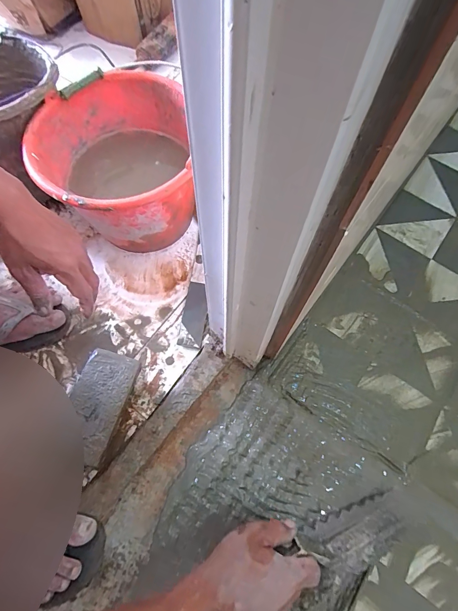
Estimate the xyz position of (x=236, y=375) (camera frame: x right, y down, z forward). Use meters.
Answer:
(0.012, 0.118, 0.554)

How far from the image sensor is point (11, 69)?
0.632 meters

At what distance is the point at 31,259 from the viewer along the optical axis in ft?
1.251

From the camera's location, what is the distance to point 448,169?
74.0cm

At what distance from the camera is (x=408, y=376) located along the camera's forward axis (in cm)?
55.1

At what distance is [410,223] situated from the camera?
67.1 centimetres

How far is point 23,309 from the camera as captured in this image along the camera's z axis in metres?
0.553

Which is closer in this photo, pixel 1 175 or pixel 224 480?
pixel 1 175

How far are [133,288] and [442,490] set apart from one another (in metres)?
0.601

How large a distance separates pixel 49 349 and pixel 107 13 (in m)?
0.870

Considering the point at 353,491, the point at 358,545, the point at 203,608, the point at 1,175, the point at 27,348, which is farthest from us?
the point at 27,348

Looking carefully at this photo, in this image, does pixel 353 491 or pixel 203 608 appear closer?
pixel 203 608

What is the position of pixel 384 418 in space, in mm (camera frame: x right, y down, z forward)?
(249, 180, 524)

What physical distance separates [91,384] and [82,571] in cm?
23.3

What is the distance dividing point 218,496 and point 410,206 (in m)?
0.667

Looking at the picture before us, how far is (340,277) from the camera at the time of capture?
0.608m

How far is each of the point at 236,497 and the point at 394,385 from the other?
0.310 metres

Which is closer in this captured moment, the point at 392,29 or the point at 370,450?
the point at 392,29

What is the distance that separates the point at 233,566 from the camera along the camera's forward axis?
334 millimetres

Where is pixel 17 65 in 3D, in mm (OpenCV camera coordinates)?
(-406, -460, 629)

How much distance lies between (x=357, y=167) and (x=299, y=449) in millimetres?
448

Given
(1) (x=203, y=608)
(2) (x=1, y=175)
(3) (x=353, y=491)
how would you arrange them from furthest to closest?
(3) (x=353, y=491), (2) (x=1, y=175), (1) (x=203, y=608)

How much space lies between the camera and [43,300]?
0.413 m
